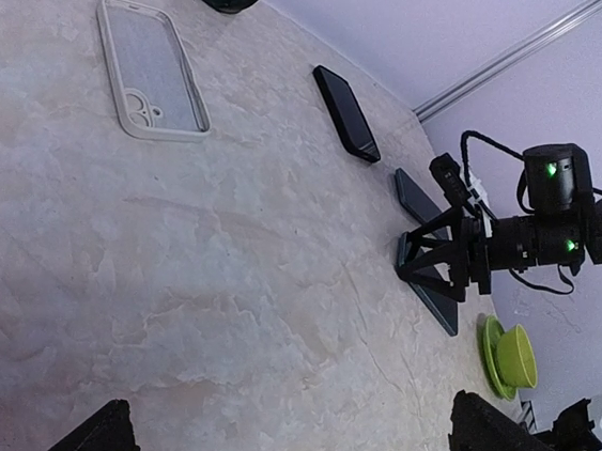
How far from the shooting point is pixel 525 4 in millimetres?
631

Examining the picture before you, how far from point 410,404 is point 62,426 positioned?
0.977 feet

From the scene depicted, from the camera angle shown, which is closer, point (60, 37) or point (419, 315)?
point (60, 37)

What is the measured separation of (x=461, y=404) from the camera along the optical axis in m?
0.088

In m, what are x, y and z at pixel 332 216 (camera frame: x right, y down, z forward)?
(0.030, -0.009, 0.365)

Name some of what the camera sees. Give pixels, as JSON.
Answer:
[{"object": "dark phone", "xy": [444, 302]}, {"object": "clear phone case", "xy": [151, 82]}]

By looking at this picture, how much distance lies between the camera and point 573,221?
32.9cm

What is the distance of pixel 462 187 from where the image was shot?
0.365m

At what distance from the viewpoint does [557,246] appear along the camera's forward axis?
33.5 cm

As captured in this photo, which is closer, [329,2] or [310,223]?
[310,223]

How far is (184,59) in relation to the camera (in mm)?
296

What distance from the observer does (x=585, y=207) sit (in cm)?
31.8

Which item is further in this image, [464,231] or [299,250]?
[464,231]

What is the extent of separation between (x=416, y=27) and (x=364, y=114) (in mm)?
308

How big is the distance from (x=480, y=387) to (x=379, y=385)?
0.265m

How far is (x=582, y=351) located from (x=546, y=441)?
0.868 feet

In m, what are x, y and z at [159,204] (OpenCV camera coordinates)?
(-0.088, -0.013, 0.224)

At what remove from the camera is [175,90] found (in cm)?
27.5
